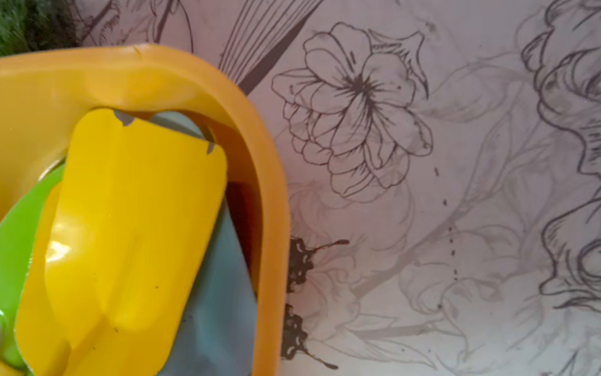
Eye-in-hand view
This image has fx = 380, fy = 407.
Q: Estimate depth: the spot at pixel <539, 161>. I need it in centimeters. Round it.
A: 15 centimeters
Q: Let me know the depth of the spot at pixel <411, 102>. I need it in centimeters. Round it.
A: 16 centimeters
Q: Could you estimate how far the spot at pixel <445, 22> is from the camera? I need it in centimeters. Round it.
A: 16 centimeters
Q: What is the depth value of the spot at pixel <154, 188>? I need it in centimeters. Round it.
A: 12 centimeters
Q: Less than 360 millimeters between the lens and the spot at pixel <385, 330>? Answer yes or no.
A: yes
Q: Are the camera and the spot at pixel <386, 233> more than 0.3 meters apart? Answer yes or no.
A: no
